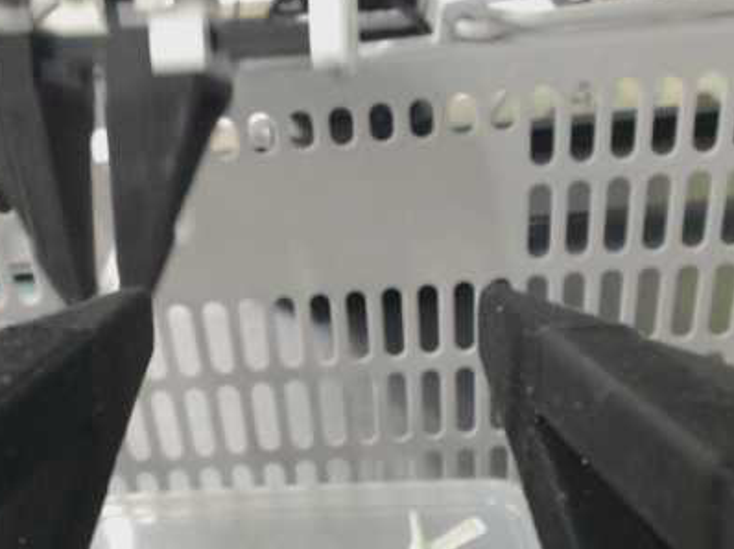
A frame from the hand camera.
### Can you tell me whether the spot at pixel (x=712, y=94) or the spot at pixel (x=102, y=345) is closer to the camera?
spot at pixel (x=102, y=345)

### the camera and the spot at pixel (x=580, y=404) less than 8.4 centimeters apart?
No.

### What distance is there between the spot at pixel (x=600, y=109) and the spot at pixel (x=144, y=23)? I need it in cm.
16.0

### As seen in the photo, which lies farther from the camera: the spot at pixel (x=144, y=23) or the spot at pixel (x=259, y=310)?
spot at pixel (x=259, y=310)

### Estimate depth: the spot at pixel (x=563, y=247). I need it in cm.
38.6

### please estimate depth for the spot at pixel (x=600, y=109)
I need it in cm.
36.2

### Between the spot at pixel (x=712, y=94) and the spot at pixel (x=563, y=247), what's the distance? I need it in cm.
6.4

